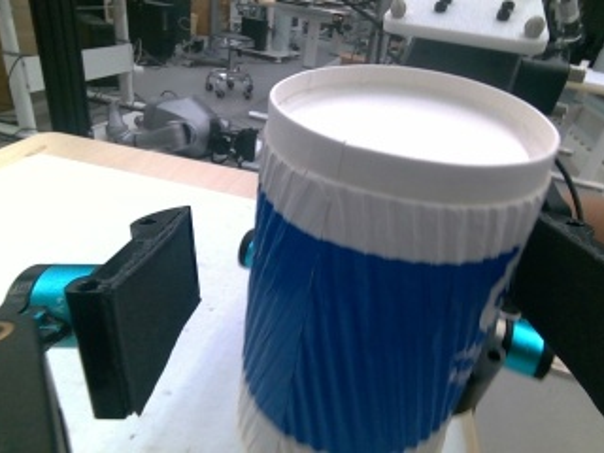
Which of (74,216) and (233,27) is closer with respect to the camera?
(74,216)

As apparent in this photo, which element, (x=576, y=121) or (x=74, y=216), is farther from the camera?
(x=576, y=121)

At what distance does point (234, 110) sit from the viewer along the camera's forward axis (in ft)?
9.54

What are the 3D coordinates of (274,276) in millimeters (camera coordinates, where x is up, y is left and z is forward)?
(-11, 6, 92)

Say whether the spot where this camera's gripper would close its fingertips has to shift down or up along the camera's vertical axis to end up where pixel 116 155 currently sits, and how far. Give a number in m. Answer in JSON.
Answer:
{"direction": "up", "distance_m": 0.106}

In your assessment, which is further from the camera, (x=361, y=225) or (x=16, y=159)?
(x=16, y=159)

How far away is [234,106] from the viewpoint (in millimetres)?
2998

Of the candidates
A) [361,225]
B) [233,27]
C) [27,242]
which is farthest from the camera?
[233,27]

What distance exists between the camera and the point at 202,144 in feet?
6.37

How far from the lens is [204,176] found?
55.5 centimetres

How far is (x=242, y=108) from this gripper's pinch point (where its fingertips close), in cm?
300.5

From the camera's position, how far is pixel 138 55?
3.66 m

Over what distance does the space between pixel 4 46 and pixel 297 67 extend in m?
3.22

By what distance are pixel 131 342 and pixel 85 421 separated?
0.712ft

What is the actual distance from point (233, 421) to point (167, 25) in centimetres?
436.6

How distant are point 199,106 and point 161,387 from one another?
1.89 meters

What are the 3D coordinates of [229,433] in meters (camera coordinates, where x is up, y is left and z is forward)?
(-0.124, 0.043, 0.246)

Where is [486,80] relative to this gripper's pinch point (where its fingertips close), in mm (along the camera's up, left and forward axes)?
(58, -49, 25)

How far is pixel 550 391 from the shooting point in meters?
1.15

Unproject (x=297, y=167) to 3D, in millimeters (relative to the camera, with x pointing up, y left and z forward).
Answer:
(11, 1, 78)

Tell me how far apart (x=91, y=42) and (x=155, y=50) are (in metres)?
1.70

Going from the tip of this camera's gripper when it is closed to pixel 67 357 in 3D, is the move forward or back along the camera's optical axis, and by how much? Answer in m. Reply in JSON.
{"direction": "forward", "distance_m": 0.164}

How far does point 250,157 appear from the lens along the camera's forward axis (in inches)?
77.65

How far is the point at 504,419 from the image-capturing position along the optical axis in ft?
3.45

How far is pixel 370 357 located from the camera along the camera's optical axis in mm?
88

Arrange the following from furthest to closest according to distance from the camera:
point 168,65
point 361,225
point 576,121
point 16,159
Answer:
point 168,65, point 576,121, point 16,159, point 361,225

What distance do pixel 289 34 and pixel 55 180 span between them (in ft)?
16.73
